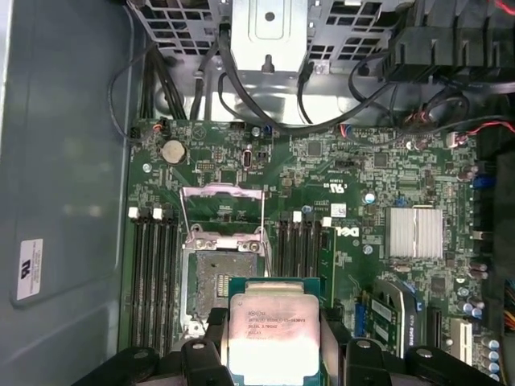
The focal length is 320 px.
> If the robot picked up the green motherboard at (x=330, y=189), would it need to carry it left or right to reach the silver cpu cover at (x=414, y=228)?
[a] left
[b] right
b
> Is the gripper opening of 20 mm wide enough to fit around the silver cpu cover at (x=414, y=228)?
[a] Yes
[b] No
b
